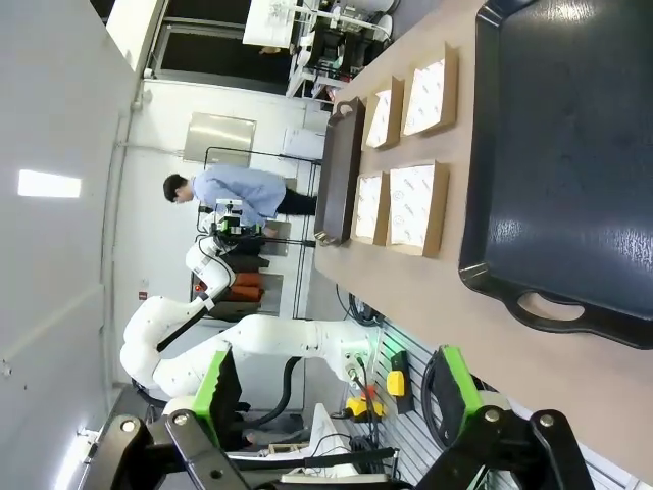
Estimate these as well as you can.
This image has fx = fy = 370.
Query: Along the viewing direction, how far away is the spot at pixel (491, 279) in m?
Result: ~0.41 meters
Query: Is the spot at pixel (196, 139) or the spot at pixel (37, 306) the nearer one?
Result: the spot at pixel (37, 306)
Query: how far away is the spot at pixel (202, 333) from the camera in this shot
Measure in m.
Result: ~4.24 meters
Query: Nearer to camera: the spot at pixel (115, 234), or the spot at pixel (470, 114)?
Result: the spot at pixel (470, 114)
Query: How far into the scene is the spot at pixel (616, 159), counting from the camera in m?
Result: ~0.25 meters
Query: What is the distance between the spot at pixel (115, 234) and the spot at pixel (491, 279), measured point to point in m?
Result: ~4.37 meters
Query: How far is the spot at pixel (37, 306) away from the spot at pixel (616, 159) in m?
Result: ~3.10 meters
